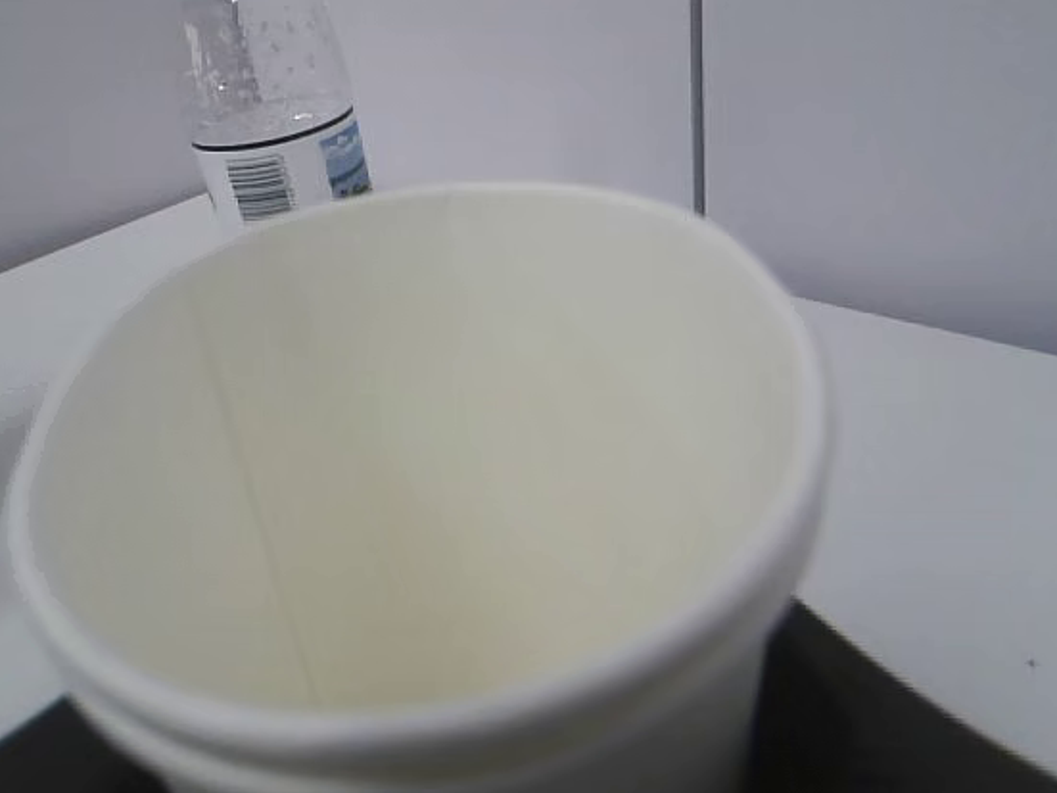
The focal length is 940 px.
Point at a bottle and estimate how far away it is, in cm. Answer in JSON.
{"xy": [277, 133], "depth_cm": 34.6}
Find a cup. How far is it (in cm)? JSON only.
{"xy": [413, 519], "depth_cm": 13.3}
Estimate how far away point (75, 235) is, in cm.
72.6
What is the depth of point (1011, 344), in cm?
41.2
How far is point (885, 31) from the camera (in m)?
0.383
